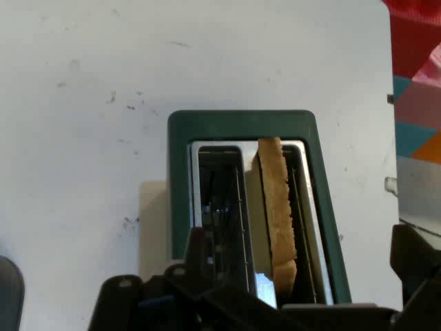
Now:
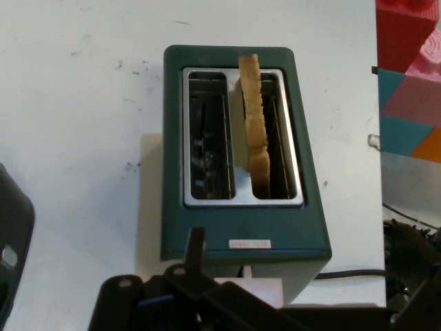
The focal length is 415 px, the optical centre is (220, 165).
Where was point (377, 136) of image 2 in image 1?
[394, 179]
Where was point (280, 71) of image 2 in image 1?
[301, 142]
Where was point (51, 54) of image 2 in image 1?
[35, 85]
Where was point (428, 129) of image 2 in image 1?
[432, 133]
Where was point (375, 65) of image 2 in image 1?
[391, 92]
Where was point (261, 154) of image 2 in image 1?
[287, 264]
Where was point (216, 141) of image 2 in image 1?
[226, 207]
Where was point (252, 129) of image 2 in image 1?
[279, 245]
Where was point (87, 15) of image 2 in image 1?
[74, 36]
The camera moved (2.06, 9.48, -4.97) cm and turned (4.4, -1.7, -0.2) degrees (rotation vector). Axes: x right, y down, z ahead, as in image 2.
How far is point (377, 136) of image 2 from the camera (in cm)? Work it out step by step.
Same point in image 1: (394, 179)
Lens distortion: small
Without the rotation = (394, 179) rotated by (-4.4, 1.7, 0.2) degrees = (410, 212)
Disparity in y = 212 − 136 = 76 px
Pixels from centre = 212 − 165 = 47 px
Depth = (focal length × move down − pixels from centre × move ahead) ÷ disparity = (415 × 9.48 − 47 × (-4.97)) ÷ 76 = (3934.2 − (-233.59)) ÷ 76 = 4167.79 ÷ 76 = 54.8 cm
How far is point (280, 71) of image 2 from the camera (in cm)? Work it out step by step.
Same point in image 1: (301, 142)
Lens distortion: small
Without the rotation = (301, 142) rotated by (-4.4, 1.7, 0.2) degrees = (314, 174)
Disparity in y = 174 − 71 = 103 px
Pixels from centre = 174 − 165 = 9 px
Depth = (focal length × move down − pixels from centre × move ahead) ÷ disparity = (415 × 9.48 − 9 × (-4.97)) ÷ 103 = (3934.2 − (-44.73)) ÷ 103 = 3978.93 ÷ 103 = 38.6 cm
